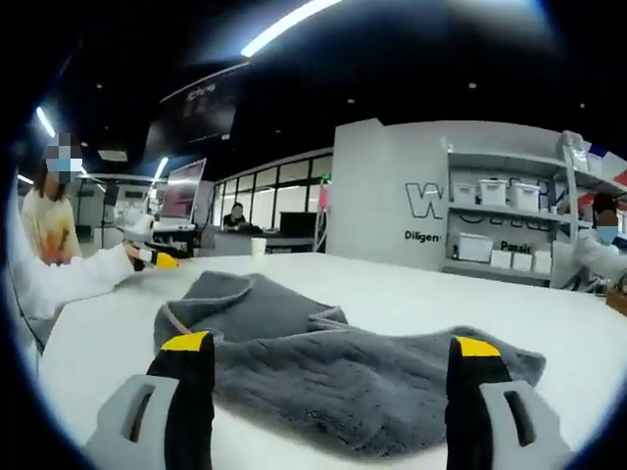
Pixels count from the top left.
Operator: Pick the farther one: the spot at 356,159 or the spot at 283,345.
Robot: spot at 356,159
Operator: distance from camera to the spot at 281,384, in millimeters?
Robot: 141
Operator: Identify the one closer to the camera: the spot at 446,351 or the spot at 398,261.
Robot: spot at 446,351
